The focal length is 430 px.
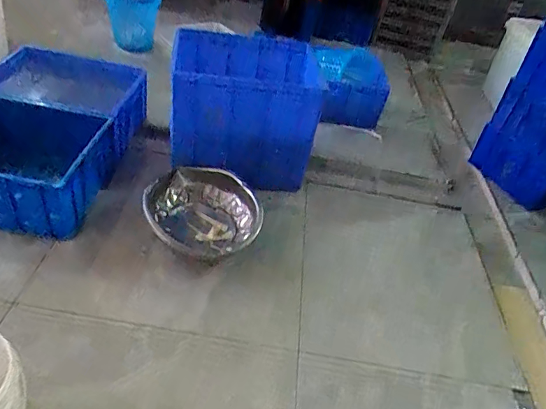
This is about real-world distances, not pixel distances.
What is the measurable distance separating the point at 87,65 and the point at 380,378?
60.23 inches

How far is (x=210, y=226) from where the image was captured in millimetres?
1498

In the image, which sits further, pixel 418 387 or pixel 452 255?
pixel 452 255

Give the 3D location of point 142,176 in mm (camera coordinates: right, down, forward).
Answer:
(-478, -101, 1589)

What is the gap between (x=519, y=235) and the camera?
5.713 ft

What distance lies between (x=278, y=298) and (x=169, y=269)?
362mm

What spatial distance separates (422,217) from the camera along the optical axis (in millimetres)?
1699

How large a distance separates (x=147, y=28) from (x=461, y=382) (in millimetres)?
2103

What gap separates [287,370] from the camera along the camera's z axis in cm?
121.5

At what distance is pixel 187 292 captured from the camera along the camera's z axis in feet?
4.29

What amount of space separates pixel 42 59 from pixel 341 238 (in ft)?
4.27

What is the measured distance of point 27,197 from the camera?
131.1 cm

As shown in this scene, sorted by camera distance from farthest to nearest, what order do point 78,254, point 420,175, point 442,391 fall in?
point 420,175 → point 78,254 → point 442,391

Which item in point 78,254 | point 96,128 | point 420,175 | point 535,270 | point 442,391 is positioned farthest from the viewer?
point 420,175

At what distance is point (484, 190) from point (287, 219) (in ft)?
3.27

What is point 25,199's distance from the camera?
51.73 inches

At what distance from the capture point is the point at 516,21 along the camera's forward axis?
1.56 metres

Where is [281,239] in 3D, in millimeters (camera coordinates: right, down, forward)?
(30, 122, 1526)

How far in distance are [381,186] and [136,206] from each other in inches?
39.80

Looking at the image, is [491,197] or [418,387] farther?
[491,197]

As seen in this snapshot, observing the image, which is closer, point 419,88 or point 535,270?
point 535,270

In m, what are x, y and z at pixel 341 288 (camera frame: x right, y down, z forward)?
(0.226, 0.278, 1.426)

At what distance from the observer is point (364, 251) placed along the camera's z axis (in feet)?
5.05
